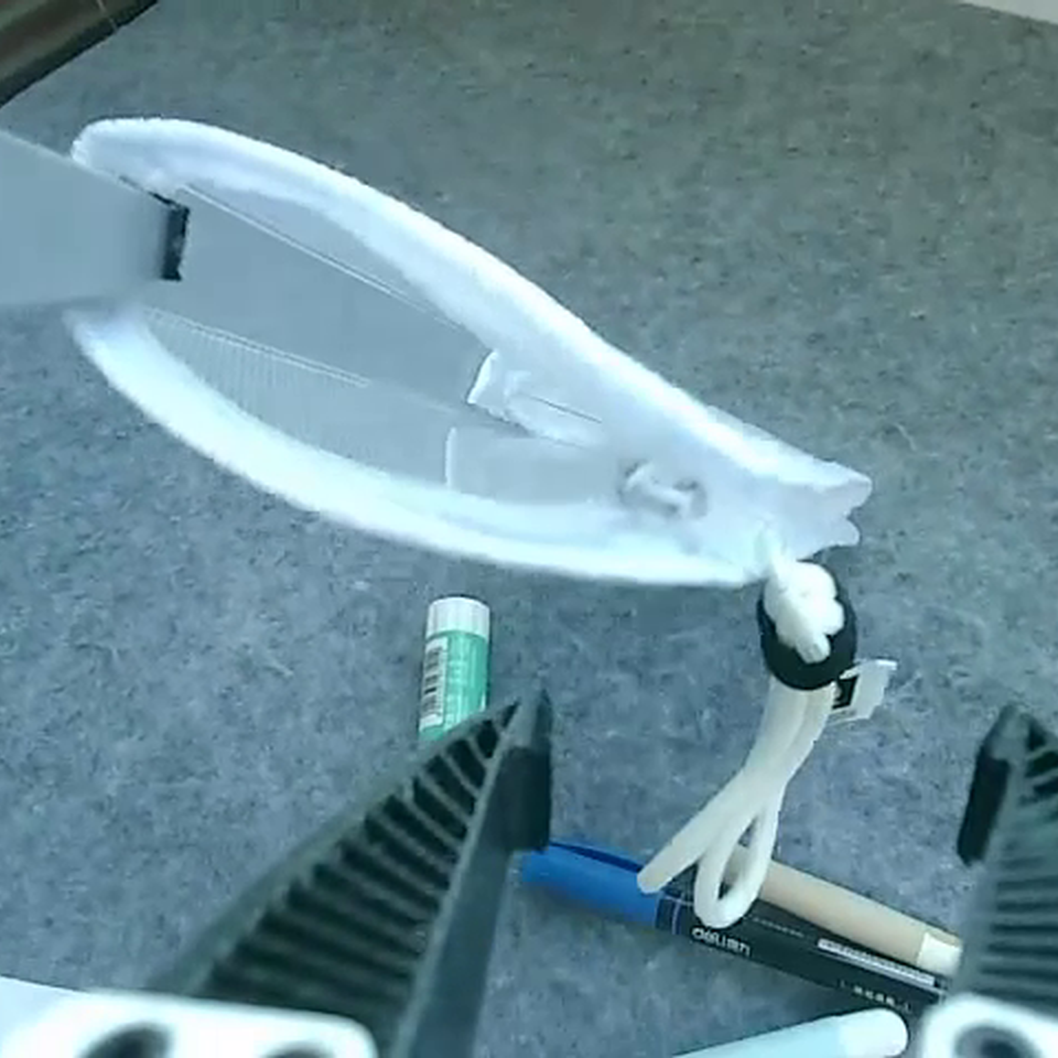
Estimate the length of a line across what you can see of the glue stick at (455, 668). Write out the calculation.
True size: about 2.0 cm
Endpoints: (421, 666), (487, 671)
Size in the image = sqrt((487 - 421)^2 + (671 - 666)^2) = 66 px
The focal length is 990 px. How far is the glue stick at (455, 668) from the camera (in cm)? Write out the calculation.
Depth = focal length * true size / size in the image = 990 * 2.0 / 66 = 30.0 cm
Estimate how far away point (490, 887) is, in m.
0.106
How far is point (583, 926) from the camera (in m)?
0.262
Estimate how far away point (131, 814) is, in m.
0.301
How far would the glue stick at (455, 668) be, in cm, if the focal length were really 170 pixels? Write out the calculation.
Depth = focal length * true size / size in the image = 170 * 2.0 / 66 = 5.2 cm
